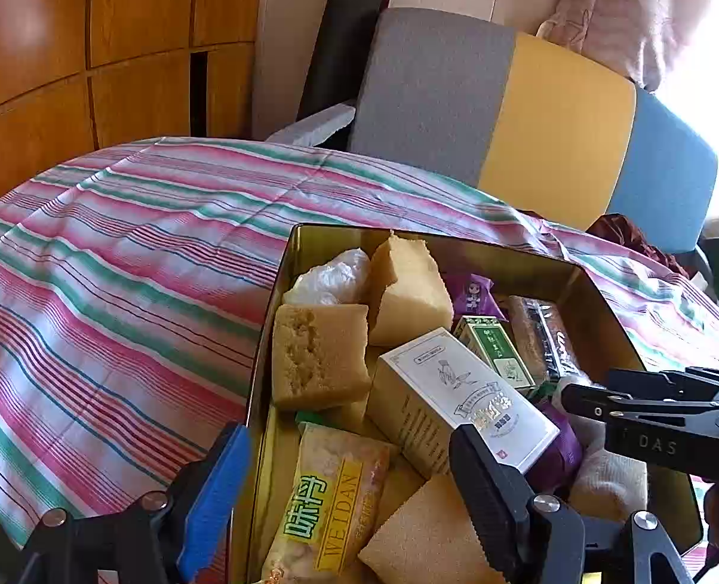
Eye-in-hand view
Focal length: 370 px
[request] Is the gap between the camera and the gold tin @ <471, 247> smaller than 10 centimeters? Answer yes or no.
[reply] no
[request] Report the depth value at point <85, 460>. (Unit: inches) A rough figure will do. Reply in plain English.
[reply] From the lens, point <85, 460> is about 6 inches away.
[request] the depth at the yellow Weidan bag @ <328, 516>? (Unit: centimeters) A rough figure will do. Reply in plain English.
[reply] From the viewpoint of this photo, the yellow Weidan bag @ <328, 516> is 14 centimeters away.
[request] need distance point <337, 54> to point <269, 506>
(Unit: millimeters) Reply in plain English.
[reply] Measured in 3D, the distance from point <337, 54> to point <269, 506> is 1122 millimeters.
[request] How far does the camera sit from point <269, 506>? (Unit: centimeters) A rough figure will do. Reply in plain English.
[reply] Point <269, 506> lies at roughly 16 centimeters from the camera.
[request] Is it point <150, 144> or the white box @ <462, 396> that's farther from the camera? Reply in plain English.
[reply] In terms of distance to the camera, between point <150, 144> and the white box @ <462, 396> the larger belongs to point <150, 144>.
